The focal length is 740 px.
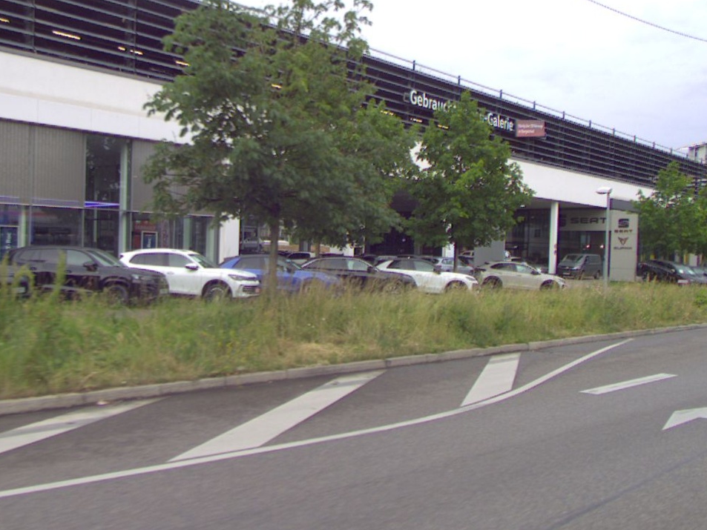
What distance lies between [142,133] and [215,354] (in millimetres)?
21699

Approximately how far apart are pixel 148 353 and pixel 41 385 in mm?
1770

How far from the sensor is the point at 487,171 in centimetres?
3414

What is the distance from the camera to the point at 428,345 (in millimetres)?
13734

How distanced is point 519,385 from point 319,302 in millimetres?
4902

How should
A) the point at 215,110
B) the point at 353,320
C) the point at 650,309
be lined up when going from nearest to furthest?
the point at 215,110 → the point at 353,320 → the point at 650,309

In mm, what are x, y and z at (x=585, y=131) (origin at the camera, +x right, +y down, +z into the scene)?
(19457, -11014, 67746)

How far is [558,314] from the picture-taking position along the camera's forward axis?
19.0m

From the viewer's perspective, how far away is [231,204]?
531 inches

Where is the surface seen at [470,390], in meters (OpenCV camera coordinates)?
(1.47, 1.56, 10.00)

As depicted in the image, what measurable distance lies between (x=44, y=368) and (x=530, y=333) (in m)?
11.4

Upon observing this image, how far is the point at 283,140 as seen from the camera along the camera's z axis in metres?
11.9

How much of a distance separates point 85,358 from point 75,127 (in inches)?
855

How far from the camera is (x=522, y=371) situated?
12165mm

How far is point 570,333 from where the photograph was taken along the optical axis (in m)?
17.9

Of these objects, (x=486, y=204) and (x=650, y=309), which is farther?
(x=486, y=204)

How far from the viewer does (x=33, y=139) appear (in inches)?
1036

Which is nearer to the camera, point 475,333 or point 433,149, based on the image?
point 475,333

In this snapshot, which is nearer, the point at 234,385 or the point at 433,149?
the point at 234,385

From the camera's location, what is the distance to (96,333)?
10.2 meters

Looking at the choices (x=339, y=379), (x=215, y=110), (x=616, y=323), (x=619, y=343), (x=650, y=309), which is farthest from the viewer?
(x=650, y=309)

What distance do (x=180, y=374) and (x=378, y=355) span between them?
4.09 meters

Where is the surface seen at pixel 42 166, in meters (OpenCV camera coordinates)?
(-11.85, -3.67, 26.68)
